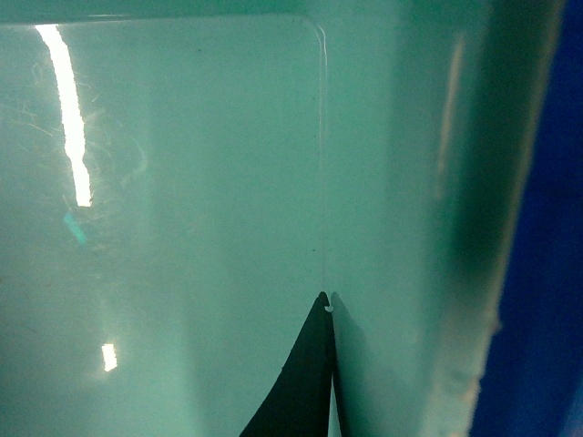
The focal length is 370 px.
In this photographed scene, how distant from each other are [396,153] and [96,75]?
0.09 m

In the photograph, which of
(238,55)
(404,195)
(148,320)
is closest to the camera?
(404,195)

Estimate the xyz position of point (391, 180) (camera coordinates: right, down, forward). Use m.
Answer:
(0.019, -0.009, 0.072)

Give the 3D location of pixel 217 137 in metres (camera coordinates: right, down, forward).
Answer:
(-0.023, -0.026, 0.108)

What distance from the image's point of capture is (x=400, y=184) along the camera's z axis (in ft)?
0.22

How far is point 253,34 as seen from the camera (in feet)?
0.32

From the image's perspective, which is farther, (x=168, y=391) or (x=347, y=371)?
(x=168, y=391)

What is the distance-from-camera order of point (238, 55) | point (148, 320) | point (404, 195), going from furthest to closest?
1. point (148, 320)
2. point (238, 55)
3. point (404, 195)

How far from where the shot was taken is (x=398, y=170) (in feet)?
0.23

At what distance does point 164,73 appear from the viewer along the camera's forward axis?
102mm

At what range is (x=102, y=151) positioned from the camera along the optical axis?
0.356 ft

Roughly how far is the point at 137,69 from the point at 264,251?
0.213ft

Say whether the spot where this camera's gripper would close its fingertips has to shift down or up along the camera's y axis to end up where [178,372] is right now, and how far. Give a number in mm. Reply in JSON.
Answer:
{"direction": "down", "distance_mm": 34}

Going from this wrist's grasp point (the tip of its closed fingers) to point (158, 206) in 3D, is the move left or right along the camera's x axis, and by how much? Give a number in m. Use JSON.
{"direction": "left", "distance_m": 0.052}

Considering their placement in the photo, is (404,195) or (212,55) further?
(212,55)

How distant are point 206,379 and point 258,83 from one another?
111 mm

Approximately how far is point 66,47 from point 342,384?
4.50 inches

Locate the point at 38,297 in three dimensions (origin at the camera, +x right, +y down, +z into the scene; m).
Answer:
(-0.086, 0.024, 0.122)

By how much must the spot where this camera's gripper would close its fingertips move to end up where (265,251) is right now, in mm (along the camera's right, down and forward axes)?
(-19, -15, 18)

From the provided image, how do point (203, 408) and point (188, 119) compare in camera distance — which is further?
point (203, 408)

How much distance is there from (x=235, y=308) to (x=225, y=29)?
0.301 ft

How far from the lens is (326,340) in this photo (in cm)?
8.1

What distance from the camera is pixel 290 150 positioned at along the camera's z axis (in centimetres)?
10.9

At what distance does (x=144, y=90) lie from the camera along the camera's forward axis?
10.3 cm

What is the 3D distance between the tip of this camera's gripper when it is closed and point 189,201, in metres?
0.05

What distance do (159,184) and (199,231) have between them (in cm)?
1.9

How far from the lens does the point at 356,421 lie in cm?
7.5
